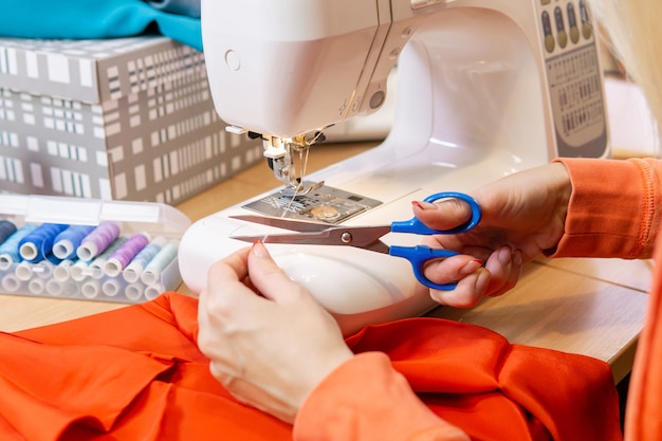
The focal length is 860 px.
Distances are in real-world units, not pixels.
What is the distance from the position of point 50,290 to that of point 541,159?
2.16 ft

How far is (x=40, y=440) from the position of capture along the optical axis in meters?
0.71

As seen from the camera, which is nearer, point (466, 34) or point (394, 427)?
point (394, 427)

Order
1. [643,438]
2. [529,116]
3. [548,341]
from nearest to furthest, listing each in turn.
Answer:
[643,438] → [548,341] → [529,116]

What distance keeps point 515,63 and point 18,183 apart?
0.77 metres

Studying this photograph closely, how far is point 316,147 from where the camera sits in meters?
1.56

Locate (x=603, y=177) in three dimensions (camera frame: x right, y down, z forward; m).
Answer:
(0.30, -0.05, 0.94)

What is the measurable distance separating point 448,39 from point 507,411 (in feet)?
1.75

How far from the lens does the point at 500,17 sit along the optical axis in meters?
1.07

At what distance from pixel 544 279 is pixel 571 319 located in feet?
0.35

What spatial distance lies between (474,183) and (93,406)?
58 centimetres

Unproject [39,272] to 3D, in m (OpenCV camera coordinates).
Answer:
(-0.36, 0.06, 1.06)

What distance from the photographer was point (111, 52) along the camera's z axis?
1.23m

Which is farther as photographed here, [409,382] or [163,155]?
[163,155]

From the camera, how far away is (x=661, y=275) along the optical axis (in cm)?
59

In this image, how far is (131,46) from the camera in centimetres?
127

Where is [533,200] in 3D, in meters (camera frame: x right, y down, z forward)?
(0.22, -0.02, 0.93)

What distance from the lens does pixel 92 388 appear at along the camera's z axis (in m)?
0.78

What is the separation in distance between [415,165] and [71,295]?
0.47 m

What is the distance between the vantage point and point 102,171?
1244mm

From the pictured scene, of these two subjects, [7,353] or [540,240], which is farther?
[540,240]

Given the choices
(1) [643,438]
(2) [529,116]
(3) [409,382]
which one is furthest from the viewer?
(2) [529,116]

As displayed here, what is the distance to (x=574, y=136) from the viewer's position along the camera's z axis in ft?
3.95
